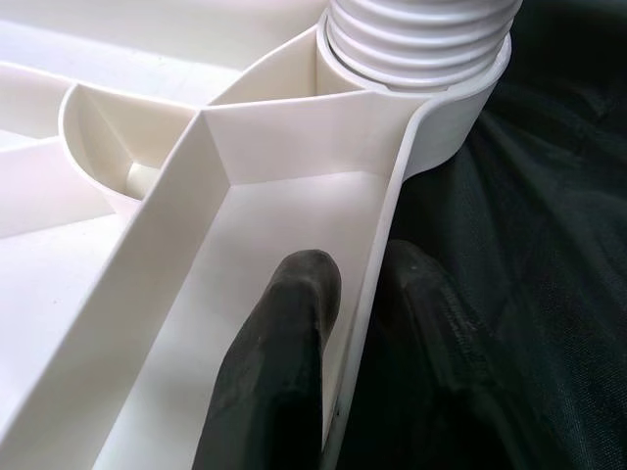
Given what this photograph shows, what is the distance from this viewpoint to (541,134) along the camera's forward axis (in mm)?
165

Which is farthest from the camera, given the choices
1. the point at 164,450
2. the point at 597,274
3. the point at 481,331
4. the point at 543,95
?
the point at 543,95

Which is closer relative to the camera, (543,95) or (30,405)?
(30,405)

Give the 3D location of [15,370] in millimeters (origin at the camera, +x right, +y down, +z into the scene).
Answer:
(-99, 45, 130)

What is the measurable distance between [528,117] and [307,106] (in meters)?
0.103

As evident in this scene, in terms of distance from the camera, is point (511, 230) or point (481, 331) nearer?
point (481, 331)

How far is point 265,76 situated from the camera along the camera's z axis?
14.4cm

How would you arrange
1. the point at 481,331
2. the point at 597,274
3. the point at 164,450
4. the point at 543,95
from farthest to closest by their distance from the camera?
the point at 543,95
the point at 597,274
the point at 164,450
the point at 481,331

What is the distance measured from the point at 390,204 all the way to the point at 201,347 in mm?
76

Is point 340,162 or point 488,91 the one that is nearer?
point 488,91

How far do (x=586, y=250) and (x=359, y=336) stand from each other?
0.115 metres

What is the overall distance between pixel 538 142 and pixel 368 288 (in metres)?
0.129

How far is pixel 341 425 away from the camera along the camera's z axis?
66 mm

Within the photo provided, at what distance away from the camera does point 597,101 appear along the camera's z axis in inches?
6.90

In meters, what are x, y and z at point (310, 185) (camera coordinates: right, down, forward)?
(-0.002, -0.019, 0.156)

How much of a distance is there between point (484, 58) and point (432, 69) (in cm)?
1.6

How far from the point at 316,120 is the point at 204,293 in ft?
0.233

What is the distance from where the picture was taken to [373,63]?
0.370 feet

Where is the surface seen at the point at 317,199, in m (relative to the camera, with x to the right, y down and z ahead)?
(0.001, -0.013, 0.152)

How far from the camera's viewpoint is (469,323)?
64 millimetres

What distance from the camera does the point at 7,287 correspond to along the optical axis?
0.471ft

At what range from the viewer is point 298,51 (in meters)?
0.140

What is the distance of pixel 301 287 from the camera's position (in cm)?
7.1
